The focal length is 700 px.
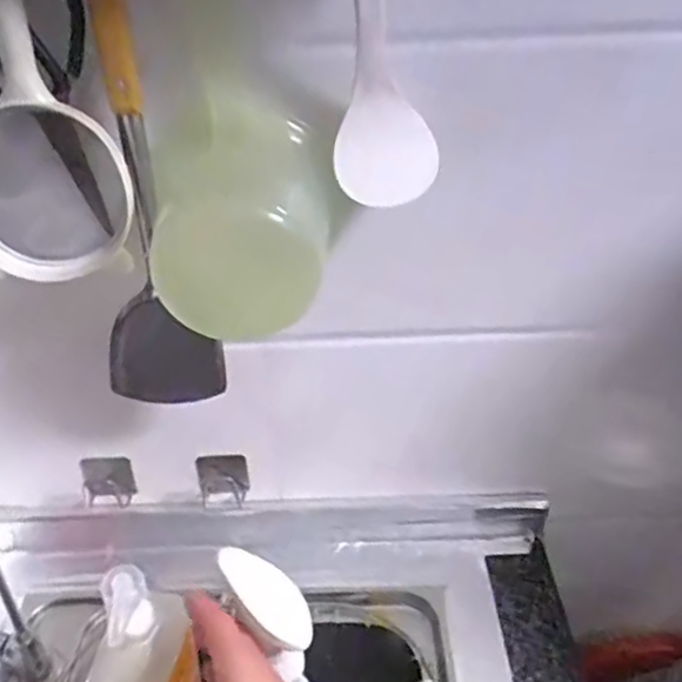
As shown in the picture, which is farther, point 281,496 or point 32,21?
point 281,496

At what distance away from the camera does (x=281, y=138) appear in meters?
0.462

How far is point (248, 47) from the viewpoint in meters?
0.460

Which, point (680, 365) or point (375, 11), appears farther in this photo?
point (680, 365)

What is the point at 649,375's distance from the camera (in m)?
0.663

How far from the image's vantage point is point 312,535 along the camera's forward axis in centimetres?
71.4

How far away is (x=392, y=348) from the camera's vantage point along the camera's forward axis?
60.8 cm

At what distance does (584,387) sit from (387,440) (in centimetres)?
19.2

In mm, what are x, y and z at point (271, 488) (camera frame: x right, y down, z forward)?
(-69, 146, 697)

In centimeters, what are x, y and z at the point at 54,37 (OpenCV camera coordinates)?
(-17.7, -18.8, 42.1)

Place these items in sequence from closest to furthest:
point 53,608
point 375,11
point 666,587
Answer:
point 375,11 < point 53,608 < point 666,587

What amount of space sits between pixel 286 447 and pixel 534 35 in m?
0.418

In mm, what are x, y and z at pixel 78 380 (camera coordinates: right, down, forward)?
(-236, 35, 624)

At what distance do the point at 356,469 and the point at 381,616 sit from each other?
13.7 cm

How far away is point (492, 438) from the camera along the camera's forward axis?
695mm

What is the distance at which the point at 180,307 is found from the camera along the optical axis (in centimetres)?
45.8

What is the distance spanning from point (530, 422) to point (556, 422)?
0.026 meters

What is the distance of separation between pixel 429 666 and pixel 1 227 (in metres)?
0.514

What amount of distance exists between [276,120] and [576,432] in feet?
1.423

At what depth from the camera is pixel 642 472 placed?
73.2cm

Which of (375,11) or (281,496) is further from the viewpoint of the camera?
(281,496)

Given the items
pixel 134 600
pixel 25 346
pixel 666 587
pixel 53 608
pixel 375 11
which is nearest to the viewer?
pixel 375 11

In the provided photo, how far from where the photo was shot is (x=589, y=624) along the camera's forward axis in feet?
2.693
